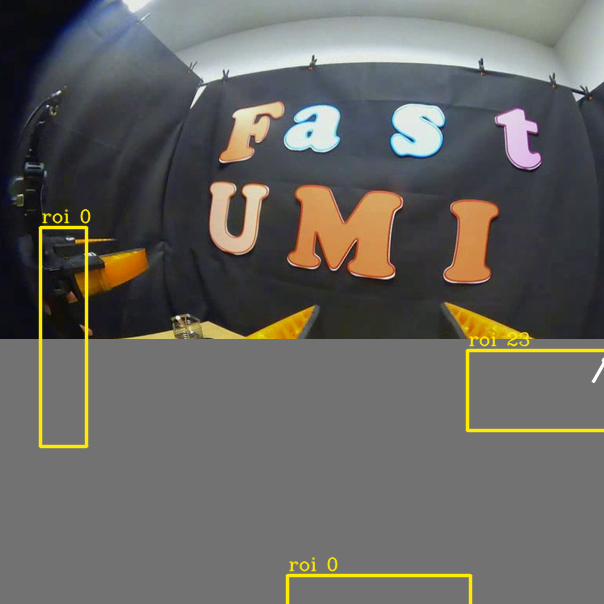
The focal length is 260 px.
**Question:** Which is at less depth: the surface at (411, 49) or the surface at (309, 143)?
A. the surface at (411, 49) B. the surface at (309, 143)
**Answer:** B. the surface at (309, 143)

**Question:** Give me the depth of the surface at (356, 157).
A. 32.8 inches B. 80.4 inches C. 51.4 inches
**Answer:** A. 32.8 inches

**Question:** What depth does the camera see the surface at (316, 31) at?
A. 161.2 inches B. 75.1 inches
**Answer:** B. 75.1 inches

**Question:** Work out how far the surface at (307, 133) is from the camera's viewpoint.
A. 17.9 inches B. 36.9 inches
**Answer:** B. 36.9 inches

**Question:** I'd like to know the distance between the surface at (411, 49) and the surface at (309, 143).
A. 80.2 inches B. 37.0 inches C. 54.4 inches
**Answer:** C. 54.4 inches

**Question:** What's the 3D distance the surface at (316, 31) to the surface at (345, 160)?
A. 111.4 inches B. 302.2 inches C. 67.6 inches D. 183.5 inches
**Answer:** C. 67.6 inches

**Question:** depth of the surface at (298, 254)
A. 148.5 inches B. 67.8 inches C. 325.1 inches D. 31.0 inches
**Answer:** D. 31.0 inches

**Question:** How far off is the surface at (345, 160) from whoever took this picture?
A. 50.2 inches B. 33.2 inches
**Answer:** B. 33.2 inches

